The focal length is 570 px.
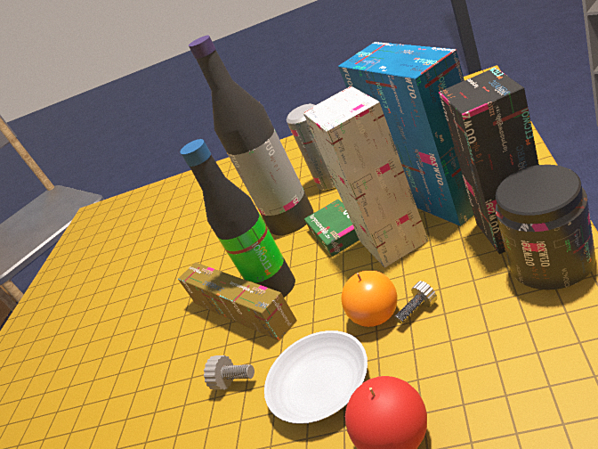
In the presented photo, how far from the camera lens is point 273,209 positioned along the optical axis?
0.849 meters

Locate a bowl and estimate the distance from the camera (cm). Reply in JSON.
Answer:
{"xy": [315, 377], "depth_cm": 62.4}

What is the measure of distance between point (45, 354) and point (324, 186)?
49.2 centimetres

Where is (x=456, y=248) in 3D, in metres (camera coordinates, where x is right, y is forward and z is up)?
(0.195, 0.699, -0.029)

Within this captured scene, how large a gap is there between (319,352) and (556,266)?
26.9cm

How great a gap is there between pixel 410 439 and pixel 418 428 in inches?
0.45

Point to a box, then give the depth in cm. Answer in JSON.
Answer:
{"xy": [238, 300], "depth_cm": 70.6}

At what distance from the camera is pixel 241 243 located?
0.704m

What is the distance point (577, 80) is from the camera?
7.423 feet

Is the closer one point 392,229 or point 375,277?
point 375,277

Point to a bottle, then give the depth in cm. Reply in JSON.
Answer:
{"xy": [238, 224], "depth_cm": 69.0}

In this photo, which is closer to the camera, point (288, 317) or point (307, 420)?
point (307, 420)

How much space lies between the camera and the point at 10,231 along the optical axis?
6.882 feet

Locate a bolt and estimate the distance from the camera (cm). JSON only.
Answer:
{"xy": [224, 372], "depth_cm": 65.7}

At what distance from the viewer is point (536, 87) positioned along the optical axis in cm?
234.9

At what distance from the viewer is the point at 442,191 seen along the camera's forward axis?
0.710m

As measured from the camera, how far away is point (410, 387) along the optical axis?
1.655ft

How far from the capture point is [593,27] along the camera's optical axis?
180.2cm

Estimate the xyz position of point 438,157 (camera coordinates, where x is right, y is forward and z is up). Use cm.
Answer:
(16.5, 67.1, 8.0)

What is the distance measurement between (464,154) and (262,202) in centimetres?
32.9

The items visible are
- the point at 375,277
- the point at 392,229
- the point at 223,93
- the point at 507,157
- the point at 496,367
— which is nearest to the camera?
the point at 496,367
